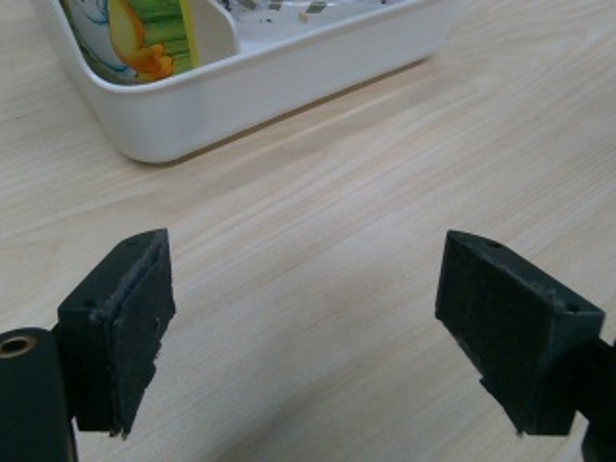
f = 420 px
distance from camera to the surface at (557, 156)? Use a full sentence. Along the camera's viewing axis, the surface at (557, 156) is 23.3 centimetres out.
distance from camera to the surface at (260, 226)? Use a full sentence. Along the camera's viewing axis, the surface at (260, 226) is 18.4 centimetres out.
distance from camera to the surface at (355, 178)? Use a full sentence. Along the camera's viewing axis, the surface at (355, 178) is 20.8 centimetres out.
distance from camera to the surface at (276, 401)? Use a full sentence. Along the camera's viewing axis, the surface at (276, 401) is 14.2 centimetres out.
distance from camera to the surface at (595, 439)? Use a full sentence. Along the camera's viewing axis, the surface at (595, 439) is 7.0 centimetres out.
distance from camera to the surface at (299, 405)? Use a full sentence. Along the camera's viewing axis, the surface at (299, 405) is 14.2 centimetres out.
